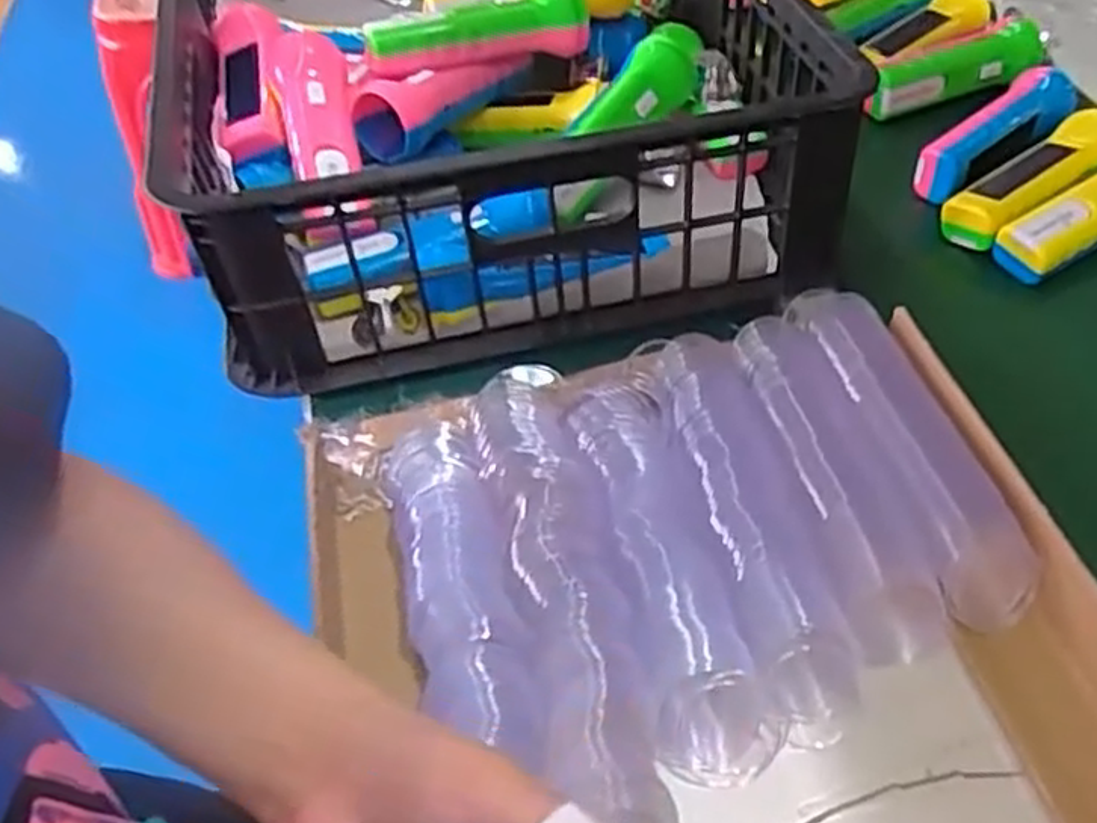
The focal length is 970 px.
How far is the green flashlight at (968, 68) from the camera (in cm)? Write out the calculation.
Edges: (866, 104), (1047, 39)
True size ≈ 16.3 cm
Size in the image = √((1047 - 866)² + (104 - 39)²) = 192 px
Distance = focal length × true size / size in the image = 970 × 16.3 / 192 = 82.3 cm
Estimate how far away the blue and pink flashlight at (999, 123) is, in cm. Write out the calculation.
Edges: (914, 195), (1070, 79)
True size ≈ 14.8 cm
Size in the image = √((1070 - 914)² + (195 - 79)²) = 194 px
Distance = focal length × true size / size in the image = 970 × 14.8 / 194 = 74.0 cm
